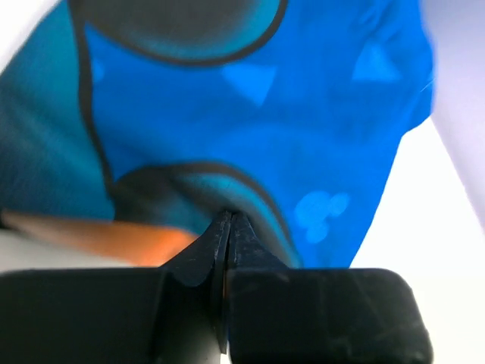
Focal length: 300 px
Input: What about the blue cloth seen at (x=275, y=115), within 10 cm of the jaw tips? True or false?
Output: true
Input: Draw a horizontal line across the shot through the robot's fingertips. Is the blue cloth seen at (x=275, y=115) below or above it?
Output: above
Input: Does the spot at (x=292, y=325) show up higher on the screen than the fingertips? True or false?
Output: false
